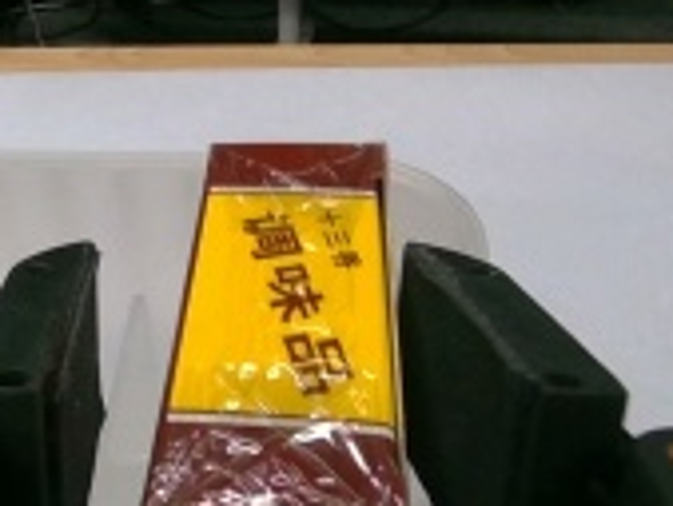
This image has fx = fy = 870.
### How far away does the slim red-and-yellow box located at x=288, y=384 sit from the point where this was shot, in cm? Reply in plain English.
7.6 cm.

